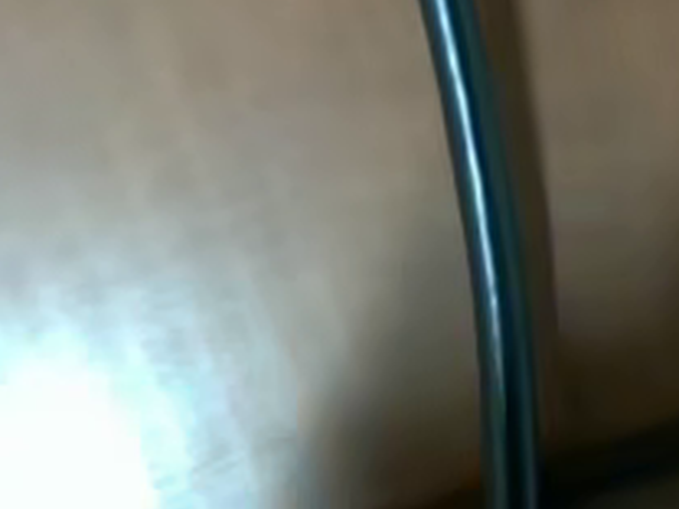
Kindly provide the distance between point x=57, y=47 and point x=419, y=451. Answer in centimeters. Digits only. 4.9
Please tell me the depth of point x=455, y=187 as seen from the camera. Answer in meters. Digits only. 0.095
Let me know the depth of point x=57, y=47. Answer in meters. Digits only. 0.099
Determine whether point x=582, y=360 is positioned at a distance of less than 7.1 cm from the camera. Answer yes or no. No.
